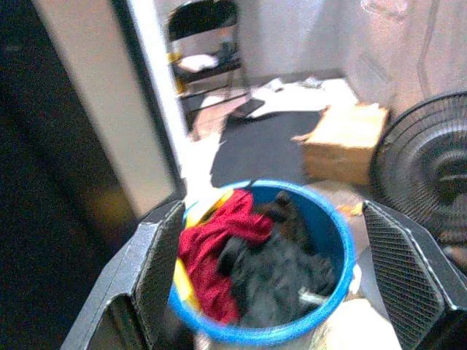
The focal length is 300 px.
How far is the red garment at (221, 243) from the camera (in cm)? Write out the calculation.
True size: about 20.4 cm
Edges: (200, 303), (242, 190)
Size in the image = sqrt((242 - 200)^2 + (303 - 190)^2) = 121 px
Distance from the camera = focal length * true size / size in the image = 300 * 20.4 / 121 = 50.6 cm
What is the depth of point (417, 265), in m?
0.077
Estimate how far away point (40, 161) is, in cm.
29.5
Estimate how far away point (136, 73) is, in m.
1.030
